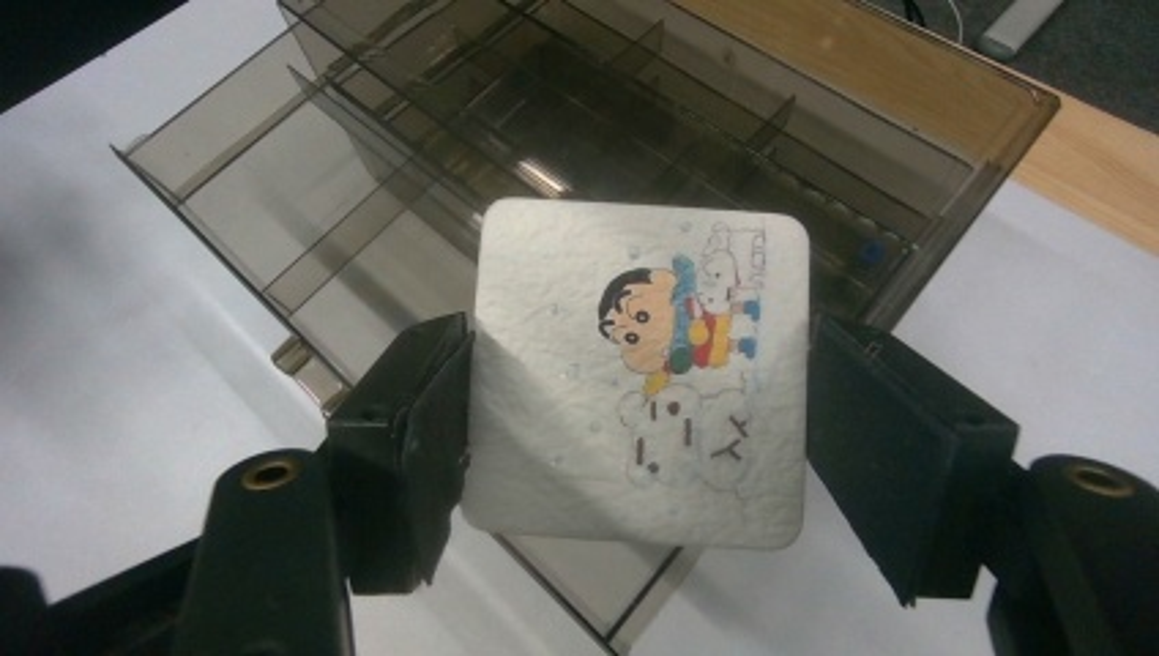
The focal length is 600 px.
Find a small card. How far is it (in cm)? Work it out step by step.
Pixel: (641, 302)
Opposite edges: (474, 363), (804, 384)
Span in the image = sqrt((804 - 474)^2 + (384 - 363)^2) = 331 px
True span: about 4.8 cm
Distance = focal length * true span / span in the image = 600 * 4.8 / 331 = 8.7 cm
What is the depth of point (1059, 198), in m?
0.312
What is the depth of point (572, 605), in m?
0.138
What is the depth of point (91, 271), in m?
0.294
